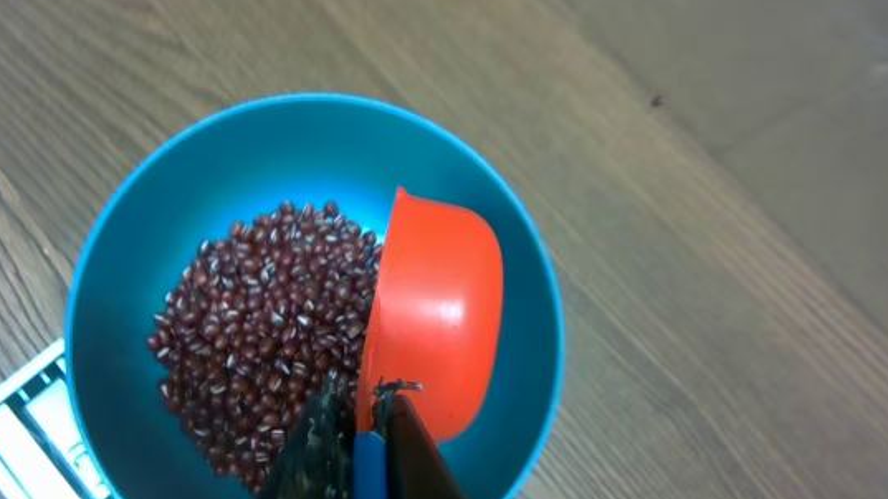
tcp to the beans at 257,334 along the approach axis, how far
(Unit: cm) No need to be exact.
11cm

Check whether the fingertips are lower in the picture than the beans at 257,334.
yes

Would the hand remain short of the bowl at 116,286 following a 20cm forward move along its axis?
no

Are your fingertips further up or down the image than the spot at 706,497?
up

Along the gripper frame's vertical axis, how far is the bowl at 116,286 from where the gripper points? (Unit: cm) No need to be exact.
3cm down

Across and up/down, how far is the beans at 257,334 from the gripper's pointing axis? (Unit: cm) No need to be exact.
5cm to the left; 6cm down

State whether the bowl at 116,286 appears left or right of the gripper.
left

